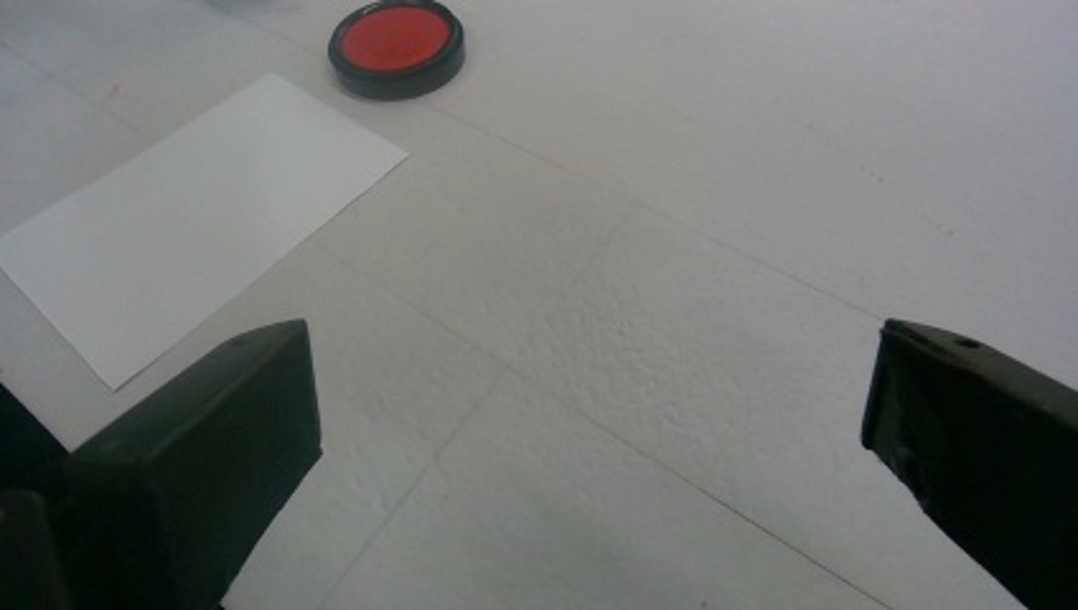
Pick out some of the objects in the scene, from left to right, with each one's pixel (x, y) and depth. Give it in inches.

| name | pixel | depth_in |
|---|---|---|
| white paper sheet | [130, 263] | 8.9 |
| red and black button | [405, 49] | 10.8 |

